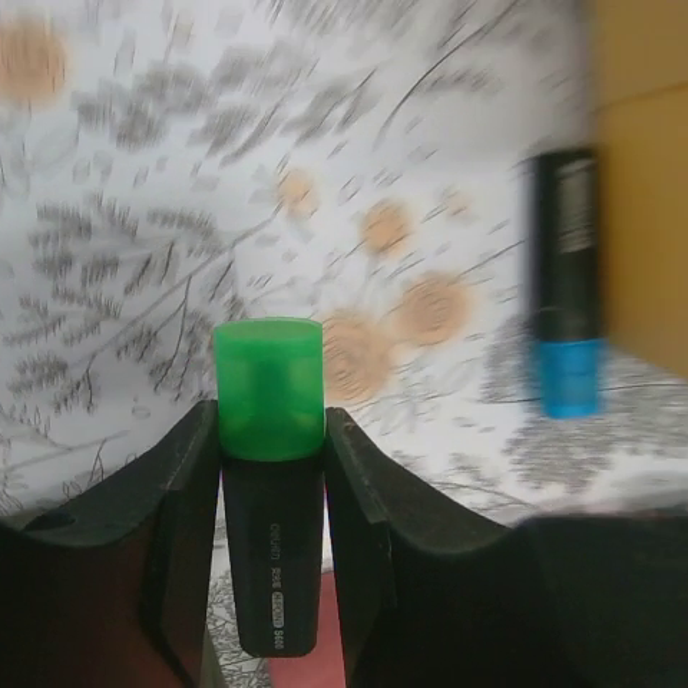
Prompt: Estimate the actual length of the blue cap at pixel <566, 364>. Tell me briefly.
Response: 0.031 m, roughly.

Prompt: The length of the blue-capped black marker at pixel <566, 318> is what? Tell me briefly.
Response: About 0.104 m.

